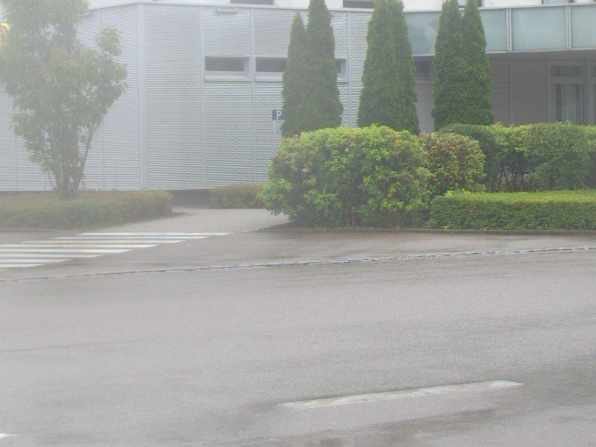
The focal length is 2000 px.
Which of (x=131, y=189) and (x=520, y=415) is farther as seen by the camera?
(x=131, y=189)

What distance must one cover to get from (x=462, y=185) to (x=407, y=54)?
766 cm

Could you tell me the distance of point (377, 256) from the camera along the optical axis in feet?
80.5

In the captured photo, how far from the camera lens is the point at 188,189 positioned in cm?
3835

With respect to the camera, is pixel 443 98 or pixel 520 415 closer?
pixel 520 415

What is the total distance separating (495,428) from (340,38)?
26714mm

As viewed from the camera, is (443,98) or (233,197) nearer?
(233,197)

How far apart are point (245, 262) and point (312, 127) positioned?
13.0 m

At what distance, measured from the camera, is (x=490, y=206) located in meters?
28.6

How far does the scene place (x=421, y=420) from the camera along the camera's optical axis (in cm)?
1035

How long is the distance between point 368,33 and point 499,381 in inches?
1156

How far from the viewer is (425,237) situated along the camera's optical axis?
1083 inches

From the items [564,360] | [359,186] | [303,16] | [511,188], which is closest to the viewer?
[564,360]

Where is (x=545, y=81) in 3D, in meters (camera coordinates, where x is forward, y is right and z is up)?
(43.55, 5.40, 3.08)

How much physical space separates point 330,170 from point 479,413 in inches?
749

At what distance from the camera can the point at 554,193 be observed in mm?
29475

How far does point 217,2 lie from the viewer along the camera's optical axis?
4437cm

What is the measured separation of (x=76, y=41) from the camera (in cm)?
3287

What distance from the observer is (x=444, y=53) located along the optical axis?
41.1 m

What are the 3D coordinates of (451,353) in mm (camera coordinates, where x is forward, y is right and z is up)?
(13235, 1011, -848)

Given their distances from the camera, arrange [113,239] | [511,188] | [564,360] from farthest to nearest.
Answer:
[511,188]
[113,239]
[564,360]

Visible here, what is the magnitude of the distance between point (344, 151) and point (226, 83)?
934 centimetres

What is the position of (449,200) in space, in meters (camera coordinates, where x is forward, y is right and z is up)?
(30.61, 2.31, 0.35)
